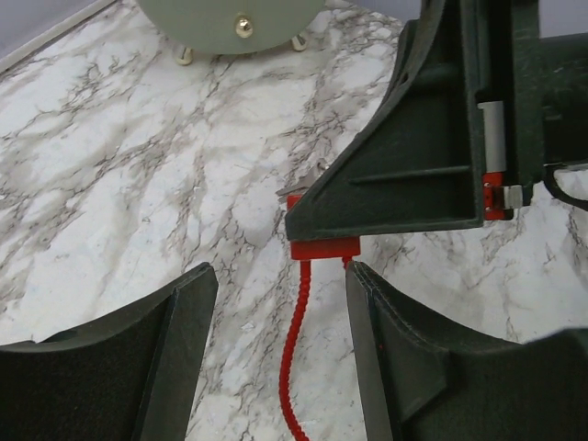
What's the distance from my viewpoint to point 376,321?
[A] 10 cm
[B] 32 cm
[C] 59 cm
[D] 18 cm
A
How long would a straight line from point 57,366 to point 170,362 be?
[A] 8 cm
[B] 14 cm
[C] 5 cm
C
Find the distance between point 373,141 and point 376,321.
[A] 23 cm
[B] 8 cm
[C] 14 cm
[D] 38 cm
B
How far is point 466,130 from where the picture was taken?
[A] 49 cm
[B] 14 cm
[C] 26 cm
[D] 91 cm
B
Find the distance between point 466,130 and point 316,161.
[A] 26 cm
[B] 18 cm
A
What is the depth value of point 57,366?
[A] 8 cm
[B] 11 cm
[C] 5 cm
C
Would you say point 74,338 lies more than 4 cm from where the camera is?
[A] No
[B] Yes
B
